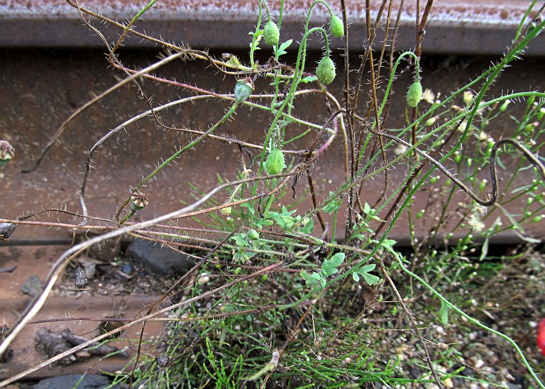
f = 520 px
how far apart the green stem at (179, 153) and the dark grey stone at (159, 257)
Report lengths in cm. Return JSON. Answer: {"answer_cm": 17.2}
